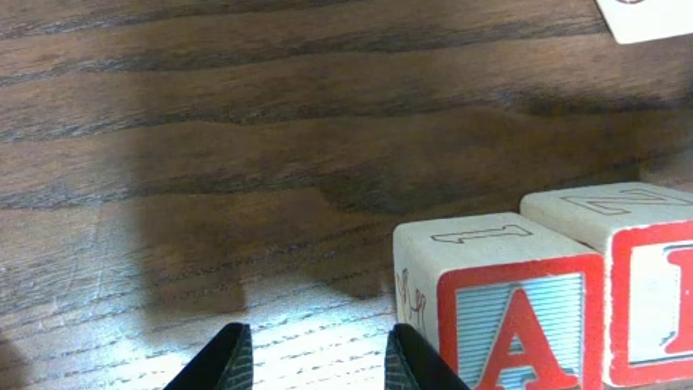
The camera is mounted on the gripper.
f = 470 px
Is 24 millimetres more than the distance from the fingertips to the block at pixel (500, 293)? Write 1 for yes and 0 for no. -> 0
